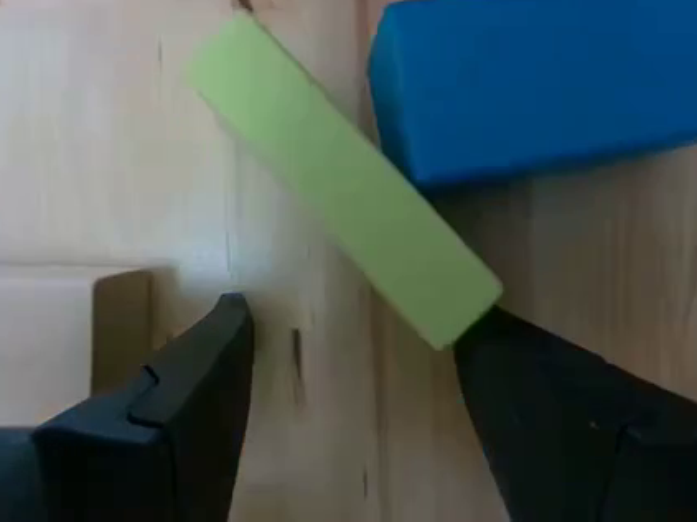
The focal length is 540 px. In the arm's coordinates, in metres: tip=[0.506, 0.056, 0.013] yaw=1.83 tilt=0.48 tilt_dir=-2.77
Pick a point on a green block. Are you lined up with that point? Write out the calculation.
Green block: at (381, 219)
Going straight down, the gripper lands at: (352, 324)
Offset right in the image ≈ 0.003 m
Offset up in the image ≈ 0.017 m
Image right, in the arm's axes = (cos(yaw), sin(yaw)) = (cos(1.83), sin(1.83)) = (-0.256, 0.967)
Image up, in the arm's axes = (-sin(yaw), cos(yaw)) = (-0.967, -0.256)
Move = offset right × image right + offset up × image up = 0.003 × (-0.256, 0.967) + 0.017 × (-0.967, -0.256) = (-0.017, -0.001) m
Goal = tip + move = (0.506, 0.056) + (-0.017, -0.001) = (0.489, 0.055) m
Distance to move = √((-0.017)² + (-0.001)²) = 0.017 m
Lined up (within 0.02 m)? 0.017 < 0.02, so yes
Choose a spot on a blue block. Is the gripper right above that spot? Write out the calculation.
Blue block: at (574, 68)
Going straight down, the gripper lands at: (352, 324)
Offset right in the image ≈ 0.032 m
Offset up in the image ≈ 0.038 m
Image right, in the arm's axes = (cos(yaw), sin(yaw)) = (cos(1.83), sin(1.83)) = (-0.256, 0.967)
Image up, in the arm's axes = (-sin(yaw), cos(yaw)) = (-0.967, -0.256)
Move = offset right × image right + offset up × image up = 0.032 × (-0.256, 0.967) + 0.038 × (-0.967, -0.256) = (-0.045, 0.021) m
Goal = tip + move = (0.506, 0.056) + (-0.045, 0.021) = (0.461, 0.077) m
Distance to move = √((-0.045)² + 0.021²) = 0.050 m
Lined up (within 0.02 m)? 0.050 ≥ 0.02, so no
